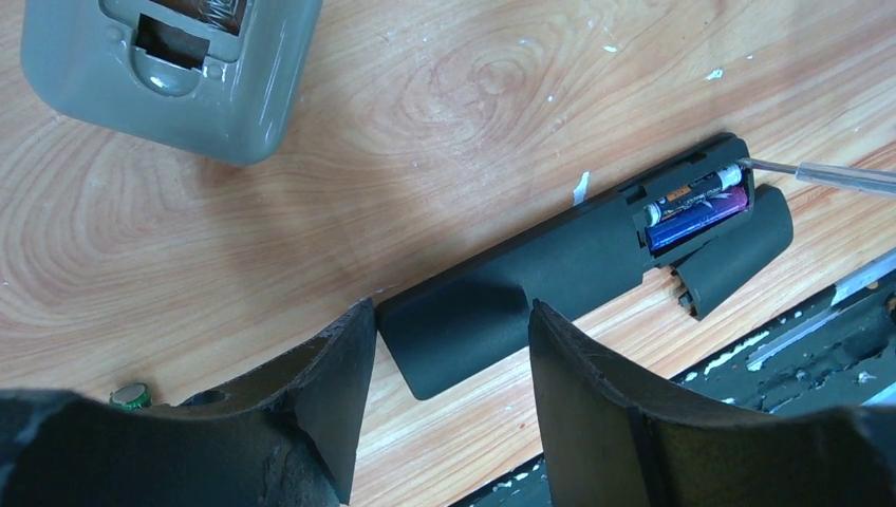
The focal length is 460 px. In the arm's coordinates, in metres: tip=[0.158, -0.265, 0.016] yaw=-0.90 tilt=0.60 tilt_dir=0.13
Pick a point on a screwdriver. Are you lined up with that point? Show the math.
Screwdriver: at (872, 182)
Going straight down, the gripper lands at: (450, 309)
Gap right in the image ≈ 0.123 m
Gap up in the image ≈ 0.044 m
Image right, in the arm's axes = (cos(yaw), sin(yaw)) = (cos(-0.90), sin(-0.90)) = (0.622, -0.783)
Image up, in the arm's axes = (-sin(yaw), cos(yaw)) = (0.783, 0.622)
Move = gap right · image right + gap up · image up = 0.123 · (0.622, -0.783) + 0.044 · (0.783, 0.622) = (0.111, -0.069) m
New position = tip + move = (0.158, -0.265) + (0.111, -0.069) = (0.269, -0.334) m
Distance to move = √(0.111² + (-0.069)²) = 0.131 m
Lined up (within 0.02 m)? 0.131 ≥ 0.02, so no
